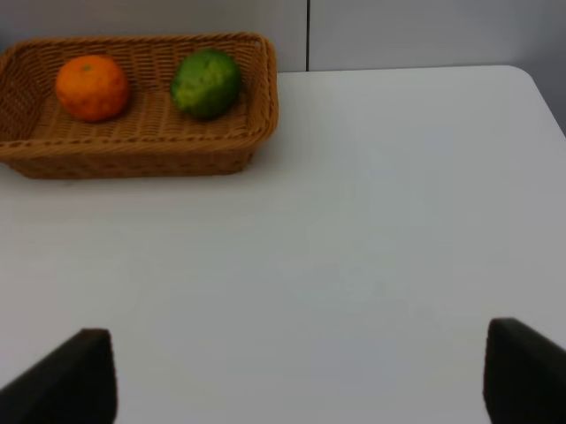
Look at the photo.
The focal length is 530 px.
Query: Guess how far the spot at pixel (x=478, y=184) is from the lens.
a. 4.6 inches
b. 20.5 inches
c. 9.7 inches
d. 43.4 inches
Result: b.
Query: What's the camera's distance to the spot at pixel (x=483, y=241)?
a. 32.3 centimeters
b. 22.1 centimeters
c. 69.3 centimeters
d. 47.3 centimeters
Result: d.
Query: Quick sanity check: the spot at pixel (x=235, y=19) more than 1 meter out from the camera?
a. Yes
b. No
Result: b.
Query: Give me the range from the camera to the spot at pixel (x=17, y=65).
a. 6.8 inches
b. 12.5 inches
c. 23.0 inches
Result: c.
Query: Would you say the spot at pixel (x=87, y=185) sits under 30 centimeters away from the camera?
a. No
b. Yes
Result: a.
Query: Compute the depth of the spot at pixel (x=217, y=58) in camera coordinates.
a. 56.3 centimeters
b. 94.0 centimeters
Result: a.
